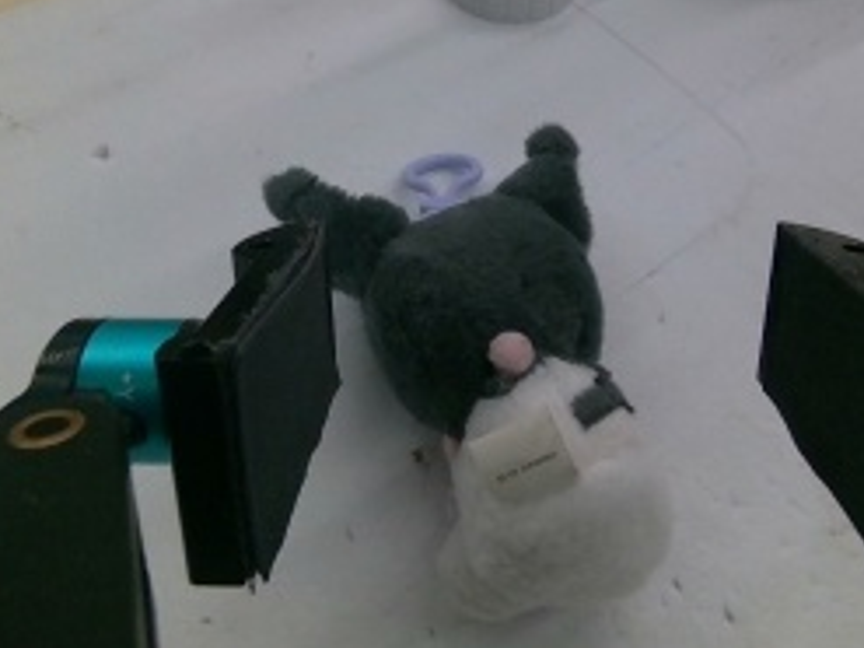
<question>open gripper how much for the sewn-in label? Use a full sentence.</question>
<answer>The width across the sewn-in label works out to 16 mm.</answer>
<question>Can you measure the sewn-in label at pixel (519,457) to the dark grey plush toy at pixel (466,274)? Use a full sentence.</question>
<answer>Between the sewn-in label at pixel (519,457) and the dark grey plush toy at pixel (466,274), the distance is 48 mm.</answer>
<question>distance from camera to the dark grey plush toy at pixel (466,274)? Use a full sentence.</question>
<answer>Seen from the camera, the dark grey plush toy at pixel (466,274) lies at a depth of 180 mm.</answer>
